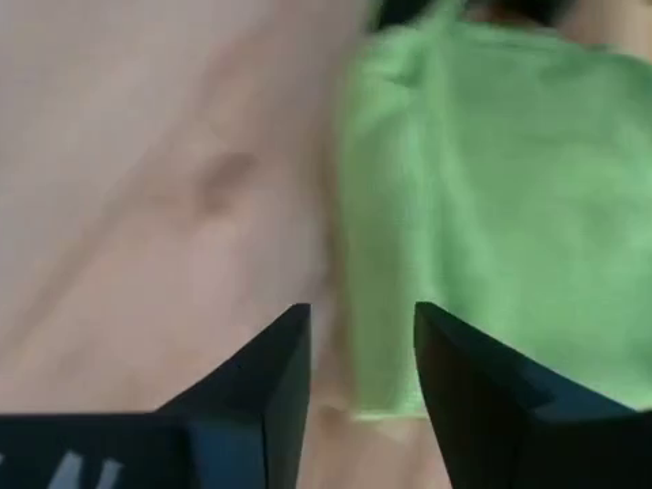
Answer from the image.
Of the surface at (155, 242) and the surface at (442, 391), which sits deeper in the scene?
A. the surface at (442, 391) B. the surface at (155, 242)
B.

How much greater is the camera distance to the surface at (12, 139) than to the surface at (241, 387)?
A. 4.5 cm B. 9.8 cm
B.

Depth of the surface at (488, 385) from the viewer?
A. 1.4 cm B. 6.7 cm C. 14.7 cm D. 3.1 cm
B.

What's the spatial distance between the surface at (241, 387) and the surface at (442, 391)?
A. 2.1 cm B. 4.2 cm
B.

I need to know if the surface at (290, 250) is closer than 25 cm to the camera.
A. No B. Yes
B.

